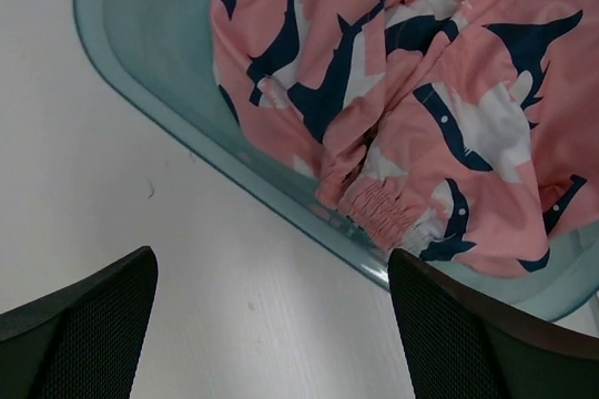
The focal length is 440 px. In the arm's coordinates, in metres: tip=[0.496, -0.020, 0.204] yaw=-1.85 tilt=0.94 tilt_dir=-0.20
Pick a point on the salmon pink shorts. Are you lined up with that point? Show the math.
Salmon pink shorts: at (420, 87)
Spot straight below the gripper: (297, 245)
Gap right in the image ≈ 0.077 m
Gap up in the image ≈ 0.096 m
Image right, in the arm's axes = (cos(yaw), sin(yaw)) = (cos(-1.85), sin(-1.85)) = (-0.276, -0.961)
Image up, in the arm's axes = (-sin(yaw), cos(yaw)) = (0.961, -0.276)
Move = gap right × image right + gap up × image up = 0.077 × (-0.276, -0.961) + 0.096 × (0.961, -0.276) = (0.071, -0.100) m
Goal = tip + move = (0.496, -0.020) + (0.071, -0.100) = (0.567, -0.120) m
Distance to move = √(0.071² + (-0.100)²) = 0.123 m
Lined up (within 0.02 m)? 0.123 ≥ 0.02, so no
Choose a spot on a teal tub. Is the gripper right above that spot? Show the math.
Teal tub: at (133, 64)
Spot straight below the gripper: (297, 245)
Gap right in the image ≈ -0.101 m
Gap up in the image ≈ 0.115 m
Image right, in the arm's axes = (cos(yaw), sin(yaw)) = (cos(-1.85), sin(-1.85)) = (-0.276, -0.961)
Image up, in the arm's axes = (-sin(yaw), cos(yaw)) = (0.961, -0.276)
Move = gap right × image right + gap up × image up = -0.101 × (-0.276, -0.961) + 0.115 × (0.961, -0.276) = (0.138, 0.065) m
Goal = tip + move = (0.496, -0.020) + (0.138, 0.065) = (0.634, 0.045) m
Distance to move = √(0.138² + 0.065²) = 0.153 m
Lined up (within 0.02 m)? 0.153 ≥ 0.02, so no
